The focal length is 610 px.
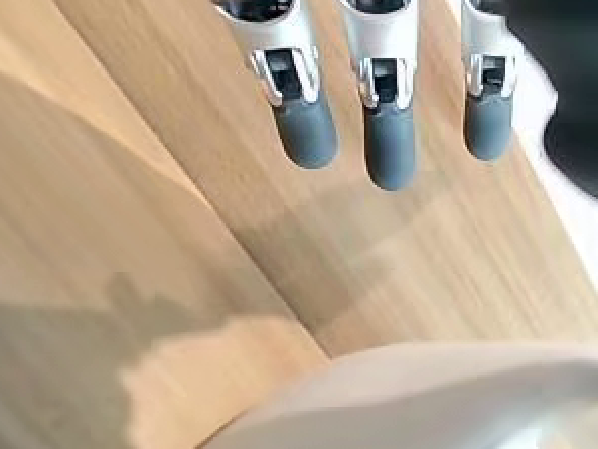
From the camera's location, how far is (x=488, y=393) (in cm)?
9.7

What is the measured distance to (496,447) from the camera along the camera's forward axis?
0.278 feet

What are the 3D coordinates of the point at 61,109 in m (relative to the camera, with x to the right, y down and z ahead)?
(-0.038, -0.019, 0.112)

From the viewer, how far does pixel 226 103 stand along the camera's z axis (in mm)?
118

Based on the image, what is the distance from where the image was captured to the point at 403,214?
0.421 ft

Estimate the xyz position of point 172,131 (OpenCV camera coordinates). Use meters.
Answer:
(-0.022, -0.017, 0.117)

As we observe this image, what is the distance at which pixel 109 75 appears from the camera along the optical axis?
0.115 m

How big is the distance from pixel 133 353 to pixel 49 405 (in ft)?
0.049

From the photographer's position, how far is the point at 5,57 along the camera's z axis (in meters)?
0.110

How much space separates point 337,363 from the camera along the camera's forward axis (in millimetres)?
127

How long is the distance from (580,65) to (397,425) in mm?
66

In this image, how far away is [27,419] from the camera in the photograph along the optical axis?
110 mm

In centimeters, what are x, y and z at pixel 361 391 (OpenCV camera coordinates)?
(1.2, 3.2, 11.4)

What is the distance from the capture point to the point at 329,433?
0.103 metres

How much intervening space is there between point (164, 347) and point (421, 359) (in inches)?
1.94
